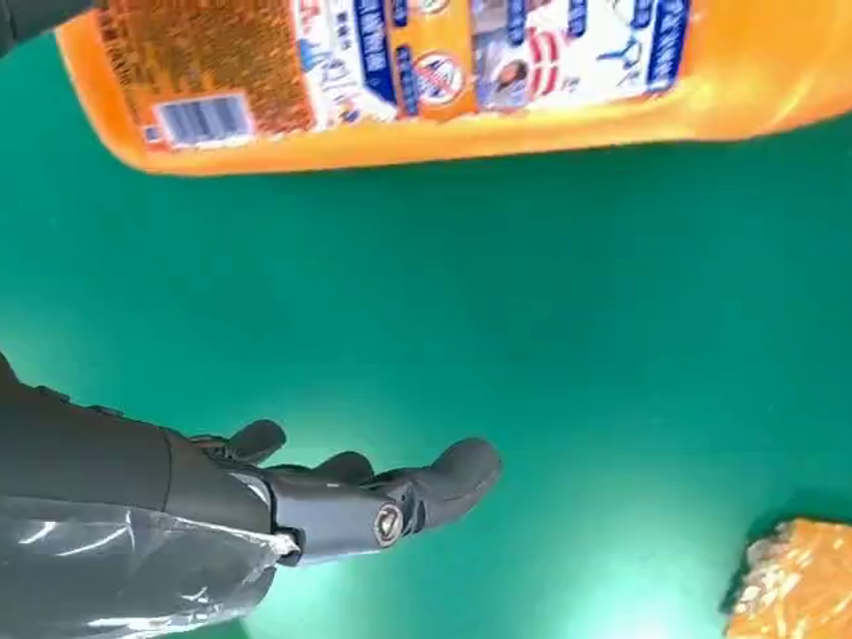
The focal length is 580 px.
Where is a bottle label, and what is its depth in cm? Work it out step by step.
Position in the image: (241, 72)
Edge pixels: (115, 75), (676, 75)
Size in pixels = 676 − 115 = 561 px
Physical size ≈ 15.8 cm
Distance = focal length × physical size / size in pixels = 580 × 15.8 / 561 = 16.3 cm
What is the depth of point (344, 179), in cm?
24.7
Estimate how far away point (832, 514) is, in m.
0.27
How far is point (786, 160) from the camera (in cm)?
19.8
